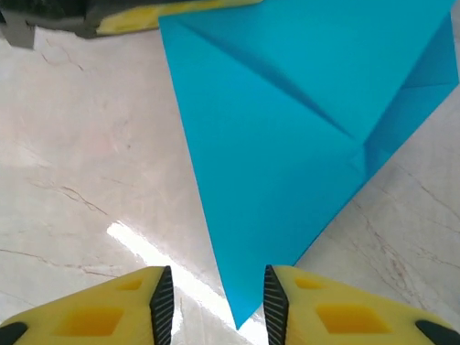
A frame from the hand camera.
how about the paper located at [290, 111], up or down from the gripper axis in the gripper cam?
[1] up
[2] down

[1] up

Tell me which way, left or right, the TCP should go for the paper.
[1] left
[2] right

[2] right

How far forward until the jaws are level with the paper?
[1] 2.9 cm
[2] 5.5 cm

[2] 5.5 cm

